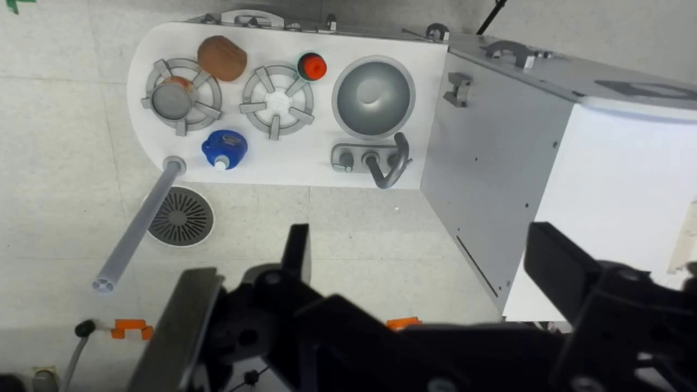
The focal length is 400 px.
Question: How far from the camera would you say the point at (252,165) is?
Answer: Looks like 31.5 inches.

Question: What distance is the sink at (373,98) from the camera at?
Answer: It's about 29.9 inches away.

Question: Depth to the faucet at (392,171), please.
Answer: Looks like 26.8 inches.

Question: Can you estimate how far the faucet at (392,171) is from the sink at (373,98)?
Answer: roughly 6.6 inches

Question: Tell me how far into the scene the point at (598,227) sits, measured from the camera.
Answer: Looks like 18.1 inches.

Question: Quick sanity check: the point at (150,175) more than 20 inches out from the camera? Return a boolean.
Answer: True

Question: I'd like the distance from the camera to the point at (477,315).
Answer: 62.7 inches from the camera.

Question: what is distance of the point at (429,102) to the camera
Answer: I'd say 30.1 inches.

